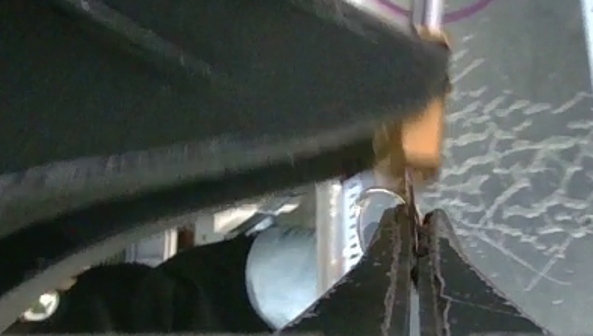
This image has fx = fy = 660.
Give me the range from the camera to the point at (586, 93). Roughly 38.4 centimeters.
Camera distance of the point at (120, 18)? Roughly 11.4 centimeters.
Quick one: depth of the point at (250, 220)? Roughly 99.6 centimeters.
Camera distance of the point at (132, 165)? Roughly 11.1 centimeters.
